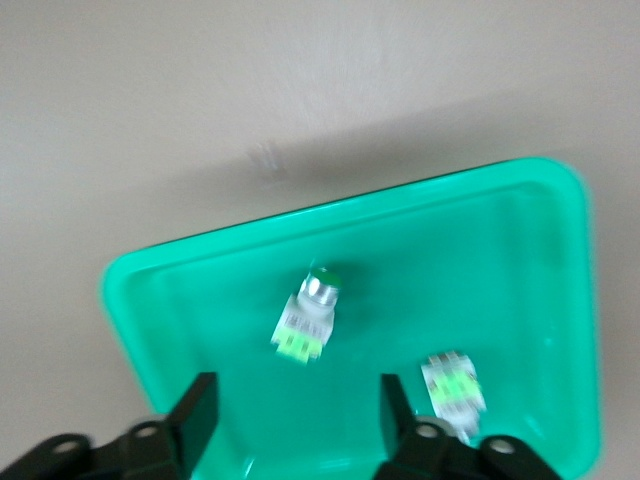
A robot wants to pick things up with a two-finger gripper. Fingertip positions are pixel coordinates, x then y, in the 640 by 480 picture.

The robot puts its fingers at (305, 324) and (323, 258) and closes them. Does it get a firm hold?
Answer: No

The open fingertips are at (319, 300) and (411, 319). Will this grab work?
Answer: No

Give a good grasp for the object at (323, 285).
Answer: [[274, 293], [347, 323]]

